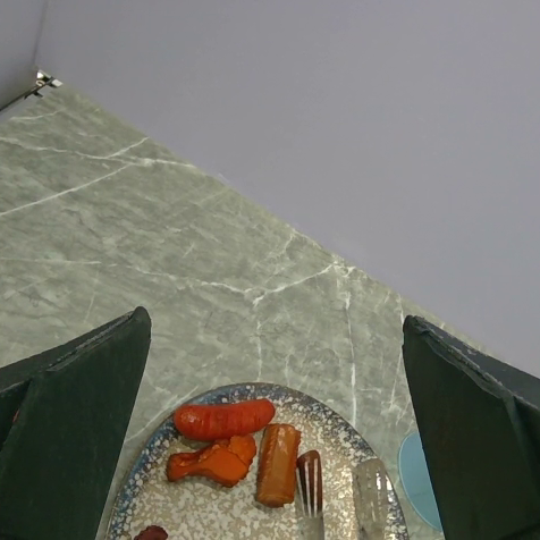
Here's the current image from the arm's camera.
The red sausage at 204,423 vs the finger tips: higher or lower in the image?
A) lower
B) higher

A

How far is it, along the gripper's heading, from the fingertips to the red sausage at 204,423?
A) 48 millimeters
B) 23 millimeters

A

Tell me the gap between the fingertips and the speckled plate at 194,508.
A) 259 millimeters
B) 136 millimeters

A

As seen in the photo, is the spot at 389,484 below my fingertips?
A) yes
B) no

A

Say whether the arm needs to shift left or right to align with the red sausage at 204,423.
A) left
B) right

A

